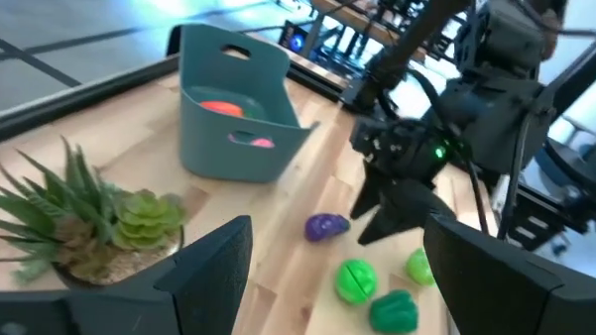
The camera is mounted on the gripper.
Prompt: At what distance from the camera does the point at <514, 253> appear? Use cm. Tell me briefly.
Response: The camera sees the point at <514, 253> at a depth of 7.1 centimeters.

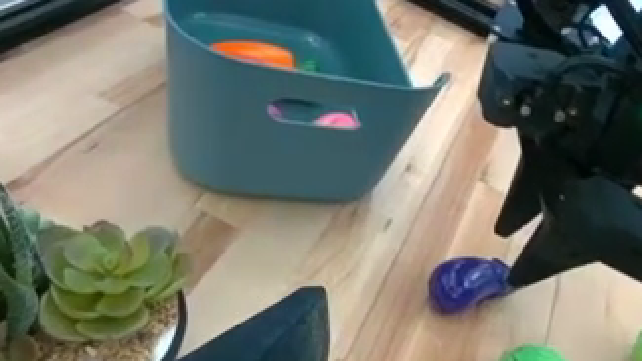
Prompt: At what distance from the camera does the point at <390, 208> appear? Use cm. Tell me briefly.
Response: The camera sees the point at <390, 208> at a depth of 49.8 centimeters.

